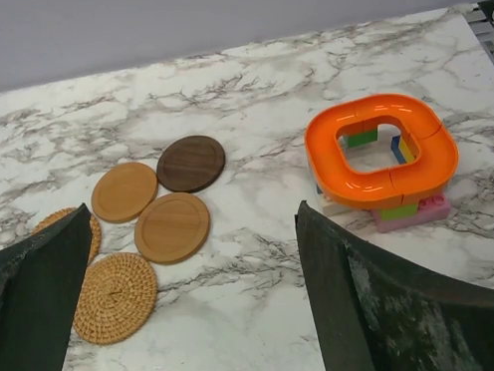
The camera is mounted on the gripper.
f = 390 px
I want to know the distance between the gripper fingertips and the woven coaster located at (117, 301). Round it.
Answer: 30 cm.
am i left of the dark coaster located at (191, 164)
Answer: no
Along the approach direction, how far must the gripper still advance to reach the dark coaster located at (191, 164)? Round it.
Answer: 24 cm ahead.
